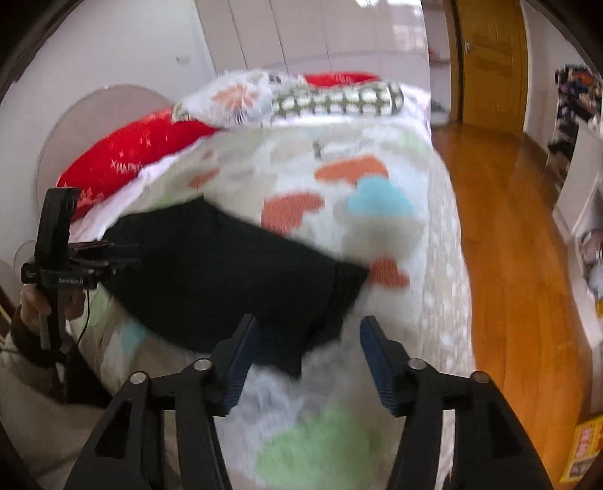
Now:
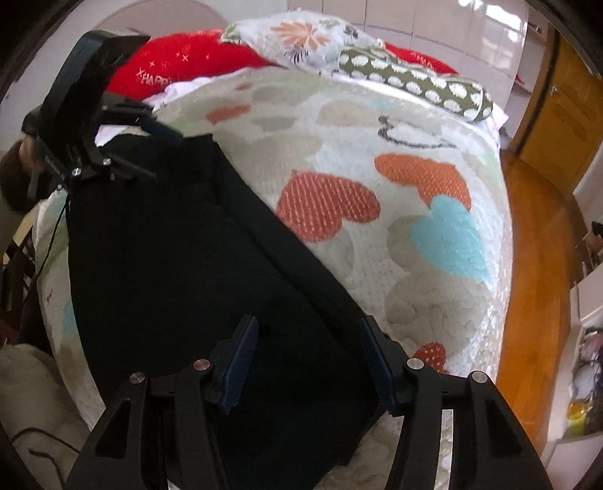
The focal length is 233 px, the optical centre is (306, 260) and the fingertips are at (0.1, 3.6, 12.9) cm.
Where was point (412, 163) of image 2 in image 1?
[341, 165]
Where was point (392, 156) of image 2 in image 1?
[326, 167]
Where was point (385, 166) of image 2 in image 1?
[323, 175]
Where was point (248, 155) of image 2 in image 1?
[230, 201]
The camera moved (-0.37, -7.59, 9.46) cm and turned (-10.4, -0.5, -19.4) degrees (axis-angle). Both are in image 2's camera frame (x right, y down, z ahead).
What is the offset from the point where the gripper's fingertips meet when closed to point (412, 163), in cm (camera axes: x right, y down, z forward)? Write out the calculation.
In image 1: (341, 165)
Lens distortion: too large to triangulate
Depth ≈ 22.8 cm
Right of the camera ≈ 12.0 cm
Down from the camera ≈ -11.0 cm
Offset = (right, down, depth) - fingertips = (12.0, -11.0, 22.8) - (0.1, 3.6, 12.9) = (11.9, -14.6, 9.9) cm
Is that point where the fingertips would close? no
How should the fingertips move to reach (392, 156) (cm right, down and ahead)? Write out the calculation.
In image 1: (326, 167)
Lens distortion: too large to triangulate
Depth ≈ 23.4 cm
Right of the camera ≈ 9.7 cm
Down from the camera ≈ -11.8 cm
Offset = (right, down, depth) - fingertips = (9.7, -11.8, 23.4) - (0.1, 3.6, 12.9) = (9.6, -15.4, 10.5) cm
Is that point where the fingertips would close? no
